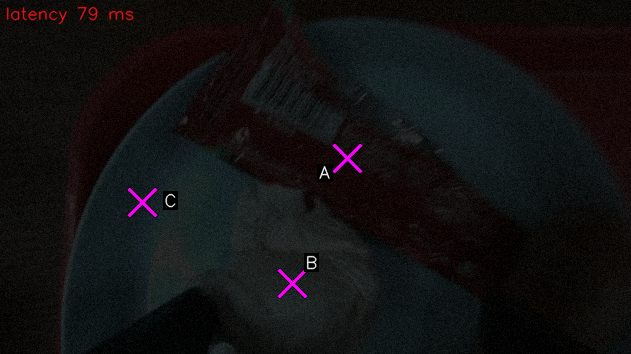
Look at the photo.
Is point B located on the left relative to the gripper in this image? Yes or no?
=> Yes.
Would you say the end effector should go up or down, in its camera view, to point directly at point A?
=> Up.
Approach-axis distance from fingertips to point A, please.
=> 3.5 centimeters.
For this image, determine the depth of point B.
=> 9.1 centimeters.
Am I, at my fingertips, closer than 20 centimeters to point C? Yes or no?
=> Yes.
